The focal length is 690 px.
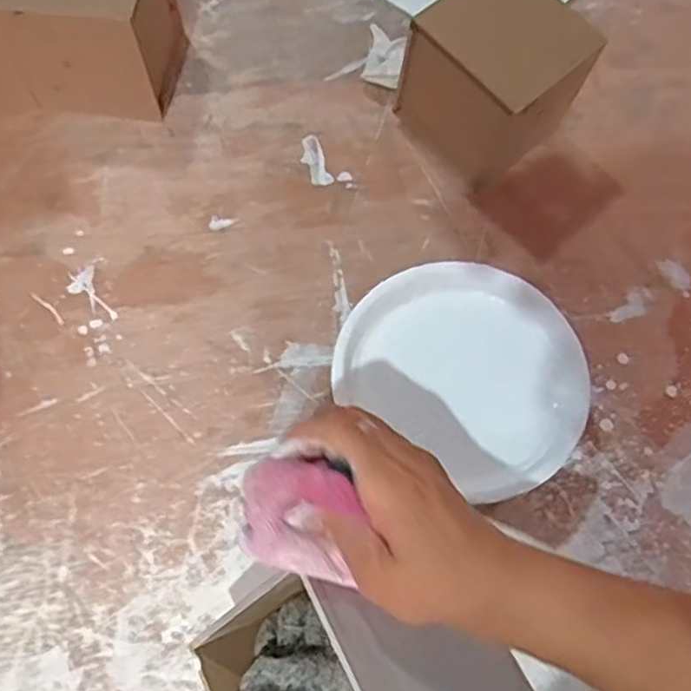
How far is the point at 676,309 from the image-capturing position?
21.84 inches

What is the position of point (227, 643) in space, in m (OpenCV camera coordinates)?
(-0.066, 0.167, 0.389)

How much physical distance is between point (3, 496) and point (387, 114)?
44.2cm

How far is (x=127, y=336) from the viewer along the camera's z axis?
0.535m

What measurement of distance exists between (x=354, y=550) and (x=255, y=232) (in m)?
0.343

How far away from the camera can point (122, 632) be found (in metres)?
0.449

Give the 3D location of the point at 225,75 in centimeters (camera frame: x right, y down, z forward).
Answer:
(-11.3, -25.4, 65.1)

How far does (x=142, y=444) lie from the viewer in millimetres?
501

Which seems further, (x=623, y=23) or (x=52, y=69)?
(x=623, y=23)

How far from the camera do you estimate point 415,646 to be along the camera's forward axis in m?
0.332

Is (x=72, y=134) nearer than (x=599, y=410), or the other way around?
(x=599, y=410)

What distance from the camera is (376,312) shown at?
0.496m

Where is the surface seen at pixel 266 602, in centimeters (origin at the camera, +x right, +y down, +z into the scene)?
(-4.5, 15.0, 40.4)

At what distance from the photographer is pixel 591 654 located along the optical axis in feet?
0.948

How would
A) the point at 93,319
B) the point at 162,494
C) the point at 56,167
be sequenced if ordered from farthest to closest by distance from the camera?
the point at 56,167, the point at 93,319, the point at 162,494

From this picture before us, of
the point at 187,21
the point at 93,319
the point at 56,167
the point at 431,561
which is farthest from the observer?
the point at 187,21

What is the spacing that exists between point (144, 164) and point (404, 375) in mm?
301

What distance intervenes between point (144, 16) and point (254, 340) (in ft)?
0.914

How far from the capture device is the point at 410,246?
577 mm

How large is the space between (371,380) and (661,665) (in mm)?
257

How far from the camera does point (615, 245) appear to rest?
0.574 metres

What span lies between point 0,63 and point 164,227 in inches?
7.21

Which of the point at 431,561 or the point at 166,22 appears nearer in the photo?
the point at 431,561
